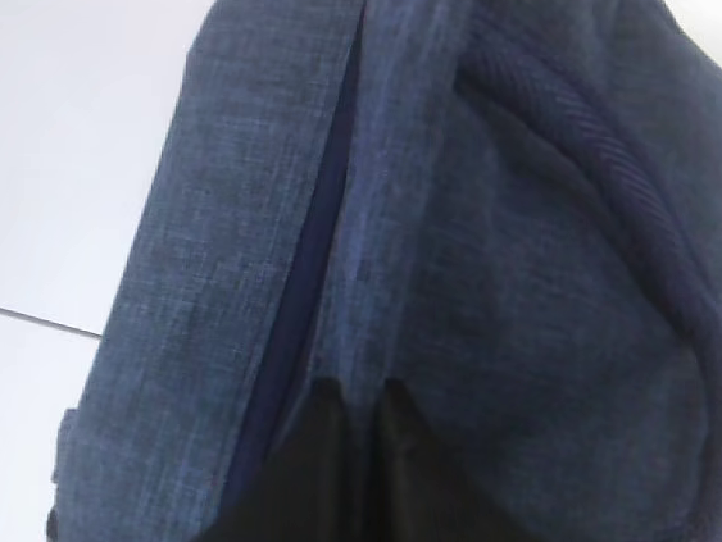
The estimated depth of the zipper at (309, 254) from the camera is 11 cm.
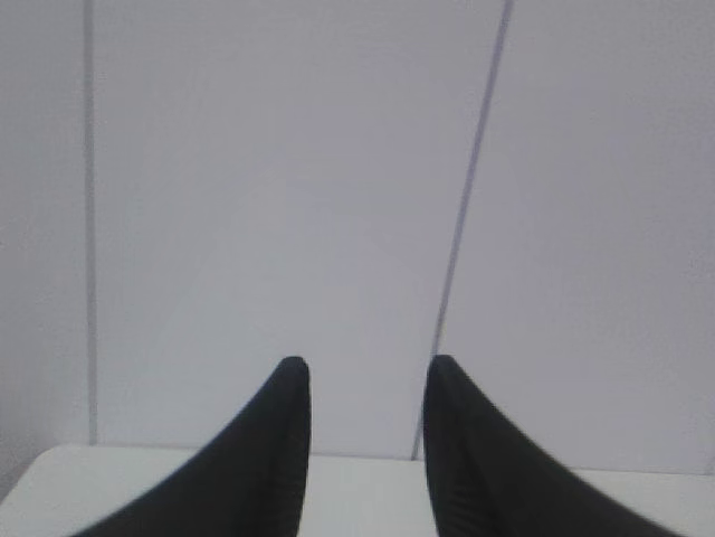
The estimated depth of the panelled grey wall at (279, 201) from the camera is 51 cm.
